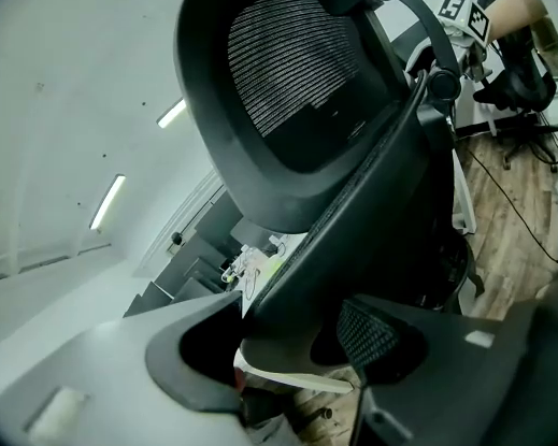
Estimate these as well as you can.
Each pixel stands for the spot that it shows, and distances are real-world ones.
The spot at <182, 163> to the spot at <201, 241>, how far? Reply in plain English.
Answer: About 2.47 metres.
What is the distance between the camera and the spot at <165, 158>? Reply in plain English.
Answer: Approximately 2.58 metres.
depth check: the spot at <332, 244> beyond the spot at <168, 188>? Reply YES or NO.
Answer: NO
Tell me: the spot at <182, 163> or the spot at <201, 241>, which is nearer the camera? Reply in plain English.
Answer: The spot at <201, 241>, it seems.
Quick one: depth of the spot at <173, 215>? Reply in plain English.
Answer: 2.96 metres from the camera.
Estimate, in the real 3D scene, the distance from the spot at <165, 158> to the spot at <168, 188>. Reply in plain English.
Answer: It's about 0.58 metres.
Give the depth of the spot at <186, 163> relative to the camera. Reply in plain English.
Answer: About 2.83 metres from the camera.
